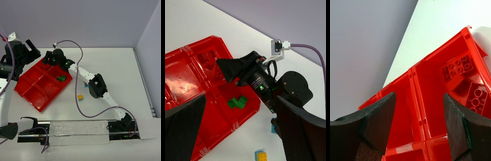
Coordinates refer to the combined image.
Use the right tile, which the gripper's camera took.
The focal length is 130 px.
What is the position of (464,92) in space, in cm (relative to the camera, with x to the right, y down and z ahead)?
(10.0, 2.3, 23.8)

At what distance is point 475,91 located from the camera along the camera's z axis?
20.9 centimetres

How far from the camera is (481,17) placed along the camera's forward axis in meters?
0.24

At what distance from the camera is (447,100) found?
0.384 ft

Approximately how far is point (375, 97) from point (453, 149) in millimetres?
354

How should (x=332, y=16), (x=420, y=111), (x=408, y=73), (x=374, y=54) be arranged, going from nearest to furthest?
(x=420, y=111) < (x=408, y=73) < (x=332, y=16) < (x=374, y=54)

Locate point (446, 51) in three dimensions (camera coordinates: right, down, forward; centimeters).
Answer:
(7.1, -5.7, 25.2)

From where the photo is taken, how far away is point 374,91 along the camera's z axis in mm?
521

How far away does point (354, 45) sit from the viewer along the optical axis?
1.375 ft

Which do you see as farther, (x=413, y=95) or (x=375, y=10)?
(x=375, y=10)

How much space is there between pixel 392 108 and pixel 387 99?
0.061 ft

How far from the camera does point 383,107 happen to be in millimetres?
111

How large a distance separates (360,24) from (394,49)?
0.456ft

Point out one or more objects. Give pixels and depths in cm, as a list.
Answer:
- tray (414, 84): 23.9 cm

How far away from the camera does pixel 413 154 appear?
24.4 centimetres

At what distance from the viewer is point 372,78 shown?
19.56 inches

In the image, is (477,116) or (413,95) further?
(413,95)

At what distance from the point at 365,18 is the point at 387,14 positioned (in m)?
0.07
